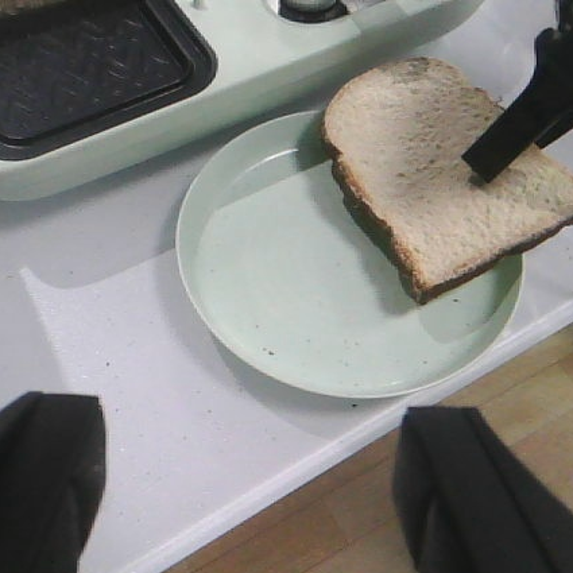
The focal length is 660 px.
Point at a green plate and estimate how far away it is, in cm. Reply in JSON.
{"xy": [285, 277], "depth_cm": 36.3}
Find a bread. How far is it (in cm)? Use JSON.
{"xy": [401, 124], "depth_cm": 37.8}
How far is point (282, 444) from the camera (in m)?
0.321
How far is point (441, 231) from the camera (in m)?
0.344
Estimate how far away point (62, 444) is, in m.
0.097
